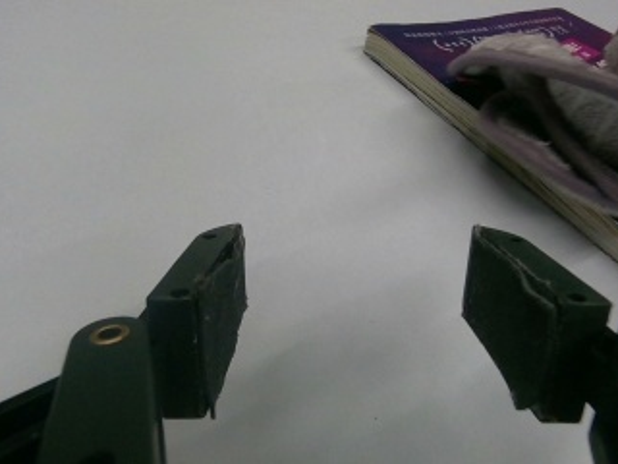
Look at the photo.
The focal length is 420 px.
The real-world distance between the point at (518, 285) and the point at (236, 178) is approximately 116 millimetres.
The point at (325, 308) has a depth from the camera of 132 millimetres.
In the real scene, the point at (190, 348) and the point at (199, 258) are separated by 19 millimetres, point to point.
